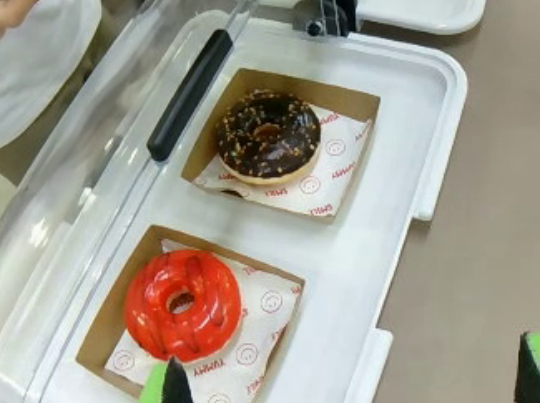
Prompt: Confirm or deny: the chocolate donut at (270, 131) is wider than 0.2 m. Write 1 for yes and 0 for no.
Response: 0

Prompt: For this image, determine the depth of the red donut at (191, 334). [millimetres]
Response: Roughly 430 mm.

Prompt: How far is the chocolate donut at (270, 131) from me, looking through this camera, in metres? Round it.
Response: The chocolate donut at (270, 131) sits about 0.53 m away.

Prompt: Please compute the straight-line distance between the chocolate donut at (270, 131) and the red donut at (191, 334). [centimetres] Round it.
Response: 19 cm or so.

